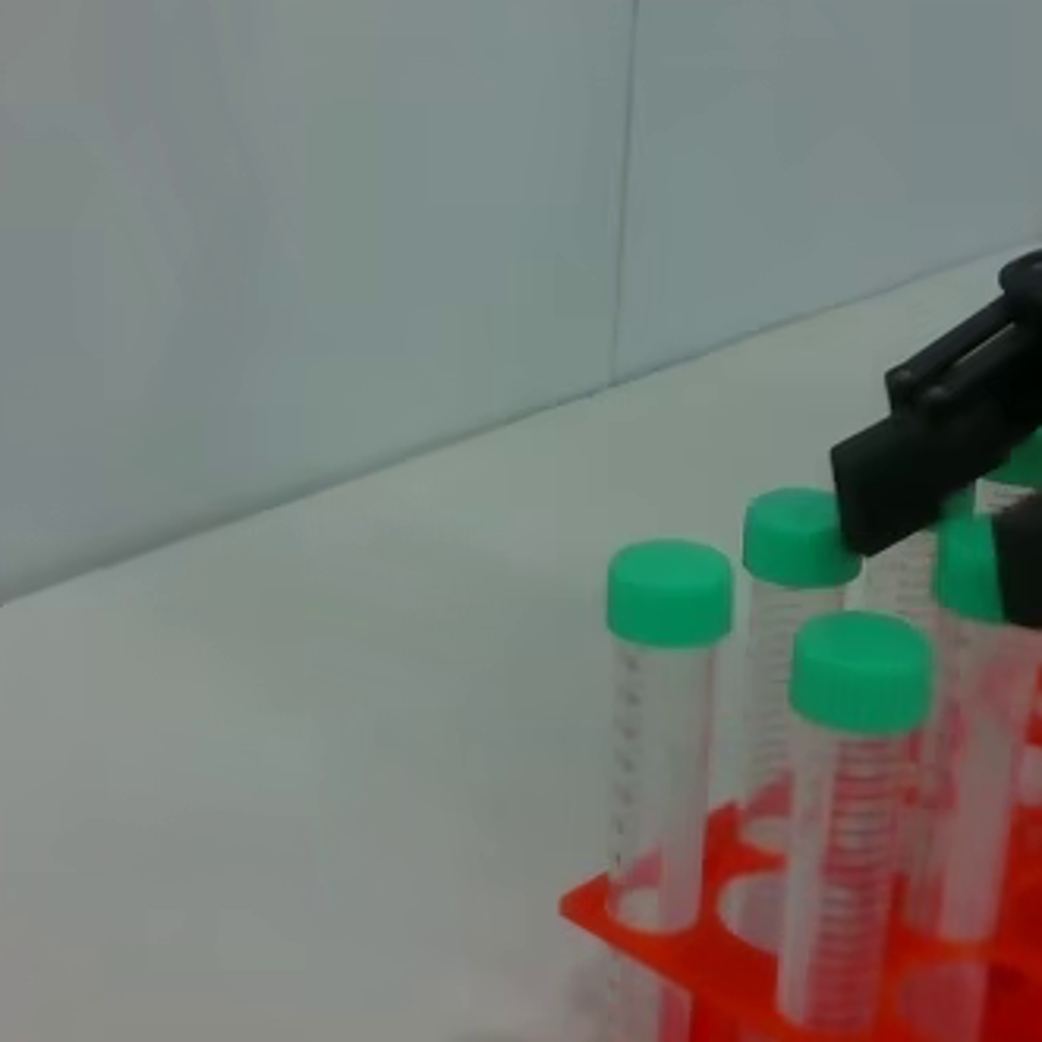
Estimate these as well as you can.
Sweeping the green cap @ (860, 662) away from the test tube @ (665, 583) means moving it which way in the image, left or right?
right
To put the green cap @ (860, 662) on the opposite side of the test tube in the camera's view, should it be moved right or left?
left
